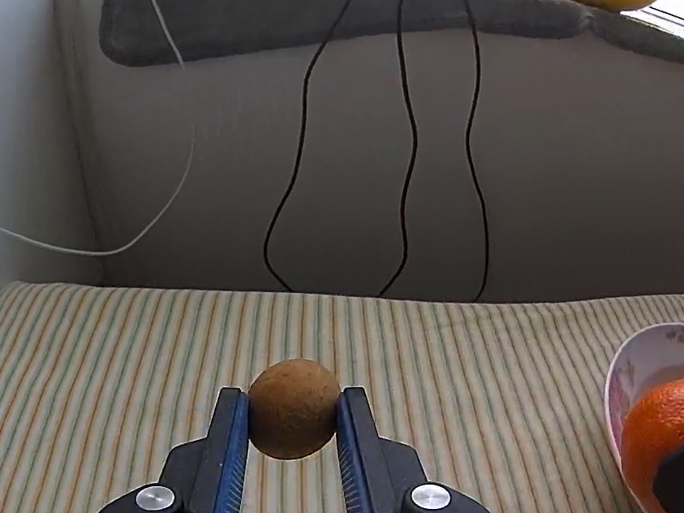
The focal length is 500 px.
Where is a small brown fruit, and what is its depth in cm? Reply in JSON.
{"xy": [294, 395], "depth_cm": 11.7}
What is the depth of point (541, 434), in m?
0.233
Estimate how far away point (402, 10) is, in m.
0.351
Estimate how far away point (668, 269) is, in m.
0.493
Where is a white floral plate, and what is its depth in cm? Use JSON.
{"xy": [656, 355], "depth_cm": 24.1}
